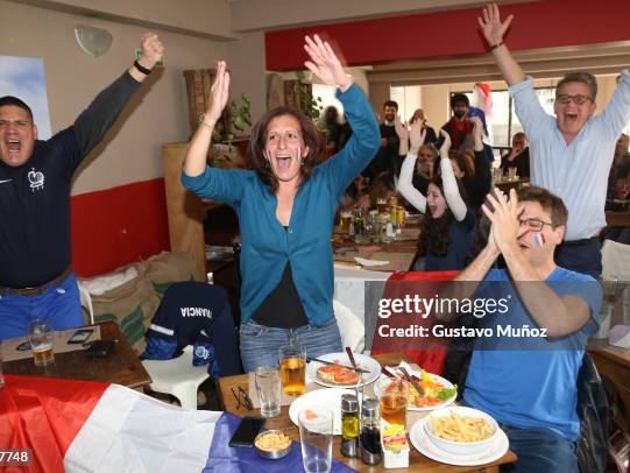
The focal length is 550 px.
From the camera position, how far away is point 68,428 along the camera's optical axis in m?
1.54

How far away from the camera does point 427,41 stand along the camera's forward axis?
5.87 metres

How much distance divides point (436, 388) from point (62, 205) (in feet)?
6.69

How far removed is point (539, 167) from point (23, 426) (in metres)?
2.75

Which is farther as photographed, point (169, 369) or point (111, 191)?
point (111, 191)

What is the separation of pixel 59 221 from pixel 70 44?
2.14 metres

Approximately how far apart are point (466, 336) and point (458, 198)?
143cm

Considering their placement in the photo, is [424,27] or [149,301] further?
[424,27]

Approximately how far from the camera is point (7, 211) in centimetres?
255

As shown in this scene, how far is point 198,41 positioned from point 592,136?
435 cm

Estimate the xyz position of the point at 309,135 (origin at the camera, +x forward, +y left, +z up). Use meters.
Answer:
(2.22, 0.02, 0.41)

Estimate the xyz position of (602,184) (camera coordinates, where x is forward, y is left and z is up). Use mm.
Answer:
(2958, -1524, 275)

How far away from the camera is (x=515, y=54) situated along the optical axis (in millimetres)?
6293

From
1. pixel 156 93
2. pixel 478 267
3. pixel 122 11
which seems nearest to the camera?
pixel 478 267

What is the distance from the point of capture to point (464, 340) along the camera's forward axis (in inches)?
87.2

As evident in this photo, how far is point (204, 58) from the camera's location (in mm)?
6059

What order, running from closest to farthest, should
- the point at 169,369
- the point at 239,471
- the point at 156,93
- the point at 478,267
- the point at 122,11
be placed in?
the point at 239,471 → the point at 478,267 → the point at 169,369 → the point at 122,11 → the point at 156,93

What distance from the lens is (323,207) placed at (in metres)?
2.19

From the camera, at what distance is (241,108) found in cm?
600

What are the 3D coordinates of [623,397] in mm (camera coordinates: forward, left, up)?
(2376, -1312, -686)

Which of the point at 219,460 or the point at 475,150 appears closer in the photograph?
the point at 219,460

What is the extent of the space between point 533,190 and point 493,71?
10.4 m

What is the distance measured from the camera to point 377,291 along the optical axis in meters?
2.99
